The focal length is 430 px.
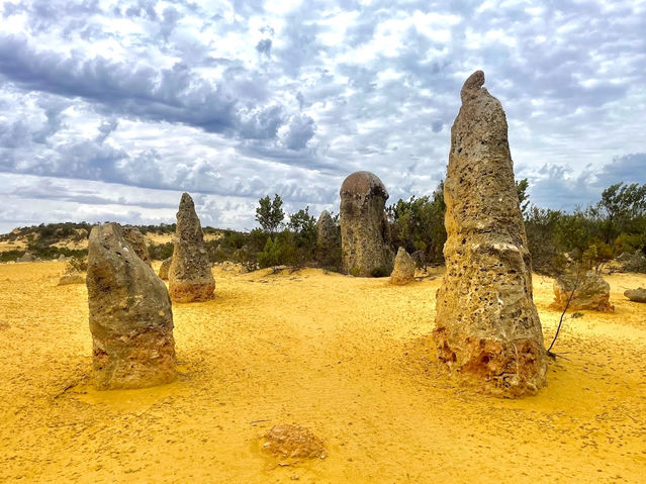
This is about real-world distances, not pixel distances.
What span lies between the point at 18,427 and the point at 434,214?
17.4 metres

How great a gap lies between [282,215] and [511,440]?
20.5 meters

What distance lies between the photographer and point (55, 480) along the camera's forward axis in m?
3.75

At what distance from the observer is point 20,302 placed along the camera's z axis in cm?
1074

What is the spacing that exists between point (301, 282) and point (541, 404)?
10359mm

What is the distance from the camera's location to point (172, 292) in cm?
1179

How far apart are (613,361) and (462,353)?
278cm

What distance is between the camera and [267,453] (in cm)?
408

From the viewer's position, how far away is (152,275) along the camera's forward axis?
644 cm

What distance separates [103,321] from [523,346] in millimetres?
5572

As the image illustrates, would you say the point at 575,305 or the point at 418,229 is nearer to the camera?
the point at 575,305

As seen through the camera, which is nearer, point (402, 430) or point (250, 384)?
point (402, 430)

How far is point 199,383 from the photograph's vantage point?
603 centimetres

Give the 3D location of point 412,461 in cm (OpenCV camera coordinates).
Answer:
(86, 210, 409)

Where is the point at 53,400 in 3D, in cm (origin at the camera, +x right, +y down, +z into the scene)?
(-338, 199, 535)

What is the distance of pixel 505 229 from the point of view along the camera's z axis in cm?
630

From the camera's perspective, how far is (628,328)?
867 centimetres

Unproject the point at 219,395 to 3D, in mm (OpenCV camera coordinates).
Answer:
(-1355, 2021, 5611)

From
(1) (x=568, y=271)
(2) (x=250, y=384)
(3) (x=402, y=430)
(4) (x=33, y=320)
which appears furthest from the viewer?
(1) (x=568, y=271)

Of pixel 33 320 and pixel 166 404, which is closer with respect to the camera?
pixel 166 404

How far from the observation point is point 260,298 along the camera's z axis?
40.8ft

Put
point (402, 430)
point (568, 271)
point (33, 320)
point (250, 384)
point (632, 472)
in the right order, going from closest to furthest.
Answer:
point (632, 472) → point (402, 430) → point (250, 384) → point (33, 320) → point (568, 271)

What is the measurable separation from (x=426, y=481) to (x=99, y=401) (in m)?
4.03
